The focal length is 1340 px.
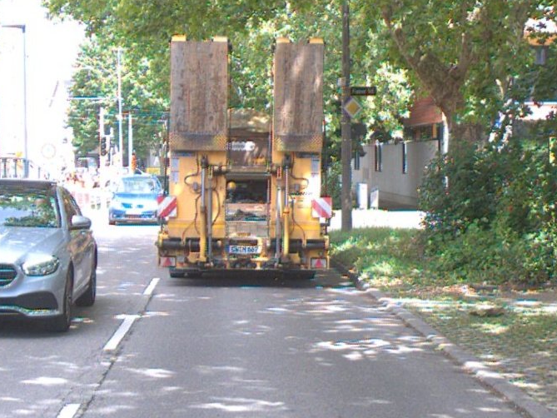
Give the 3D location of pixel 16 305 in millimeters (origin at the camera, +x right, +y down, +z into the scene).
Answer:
(-2654, 924, 13606)

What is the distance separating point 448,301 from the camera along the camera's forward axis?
1759 cm

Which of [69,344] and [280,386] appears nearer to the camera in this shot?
[280,386]

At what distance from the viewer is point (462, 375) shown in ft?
36.7

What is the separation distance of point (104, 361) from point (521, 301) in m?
7.13

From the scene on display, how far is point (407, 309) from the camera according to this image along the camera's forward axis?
54.3 feet

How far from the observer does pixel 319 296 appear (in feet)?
62.3

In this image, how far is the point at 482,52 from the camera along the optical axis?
2152 centimetres

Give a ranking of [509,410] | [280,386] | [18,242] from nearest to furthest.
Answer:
1. [509,410]
2. [280,386]
3. [18,242]

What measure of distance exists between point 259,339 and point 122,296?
5103 mm

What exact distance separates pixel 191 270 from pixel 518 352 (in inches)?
315

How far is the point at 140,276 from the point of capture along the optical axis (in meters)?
22.6

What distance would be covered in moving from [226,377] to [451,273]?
30.0ft

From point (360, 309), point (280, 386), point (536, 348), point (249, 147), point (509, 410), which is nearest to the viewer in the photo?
point (509, 410)

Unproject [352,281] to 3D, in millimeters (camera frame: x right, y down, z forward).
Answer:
(1182, 1106, 21433)

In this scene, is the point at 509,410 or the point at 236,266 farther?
the point at 236,266

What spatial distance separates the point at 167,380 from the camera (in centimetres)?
1076

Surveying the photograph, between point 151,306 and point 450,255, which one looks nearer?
point 151,306

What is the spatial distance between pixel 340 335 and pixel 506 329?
1.74 meters

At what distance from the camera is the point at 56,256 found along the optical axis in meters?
13.8

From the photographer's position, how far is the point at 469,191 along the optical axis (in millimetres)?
22671

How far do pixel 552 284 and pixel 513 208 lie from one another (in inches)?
60.7

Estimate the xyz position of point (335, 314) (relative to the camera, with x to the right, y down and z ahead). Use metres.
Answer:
(0.70, 1.22, 16.43)
